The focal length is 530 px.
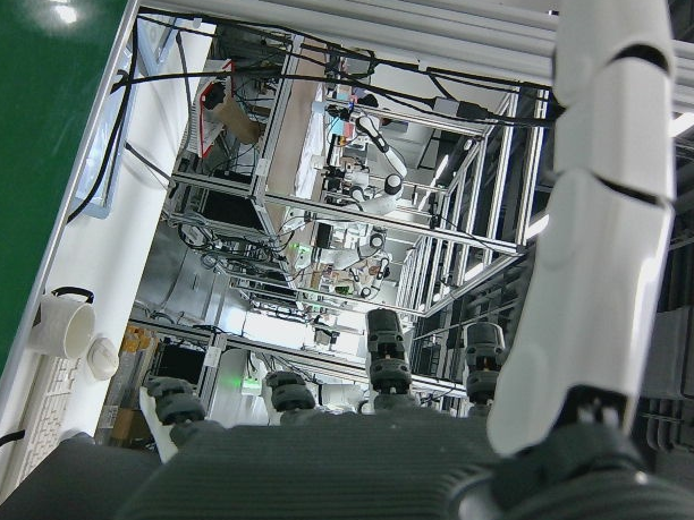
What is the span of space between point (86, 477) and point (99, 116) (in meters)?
0.568

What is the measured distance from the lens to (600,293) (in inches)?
3.28

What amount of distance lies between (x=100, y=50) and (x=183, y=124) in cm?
97.8

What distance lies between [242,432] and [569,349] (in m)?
0.062

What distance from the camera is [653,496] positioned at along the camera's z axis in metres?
0.073

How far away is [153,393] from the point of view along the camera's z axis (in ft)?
0.757

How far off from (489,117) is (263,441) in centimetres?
53.0

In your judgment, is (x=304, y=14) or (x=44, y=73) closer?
(x=44, y=73)

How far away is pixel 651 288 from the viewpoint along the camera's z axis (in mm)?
83

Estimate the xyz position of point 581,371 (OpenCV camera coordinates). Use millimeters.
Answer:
(37, 18, 83)

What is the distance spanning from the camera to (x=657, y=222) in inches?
3.27

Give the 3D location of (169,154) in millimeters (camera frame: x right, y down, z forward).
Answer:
(-413, -245, 1224)

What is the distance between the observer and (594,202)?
0.284 ft

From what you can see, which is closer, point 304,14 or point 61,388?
point 304,14

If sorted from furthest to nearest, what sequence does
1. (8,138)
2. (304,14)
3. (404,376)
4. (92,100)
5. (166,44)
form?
(166,44) > (304,14) > (92,100) > (8,138) > (404,376)

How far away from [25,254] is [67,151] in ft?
0.226

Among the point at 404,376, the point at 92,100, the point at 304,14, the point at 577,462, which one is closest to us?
the point at 577,462

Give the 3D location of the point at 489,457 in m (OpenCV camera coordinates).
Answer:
(0.027, 0.037, 0.099)

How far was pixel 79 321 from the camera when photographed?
2.603ft

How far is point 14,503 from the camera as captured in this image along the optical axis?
0.652 meters

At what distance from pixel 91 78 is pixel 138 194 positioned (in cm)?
81.1

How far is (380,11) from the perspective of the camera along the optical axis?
0.525 meters

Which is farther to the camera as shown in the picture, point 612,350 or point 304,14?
point 304,14
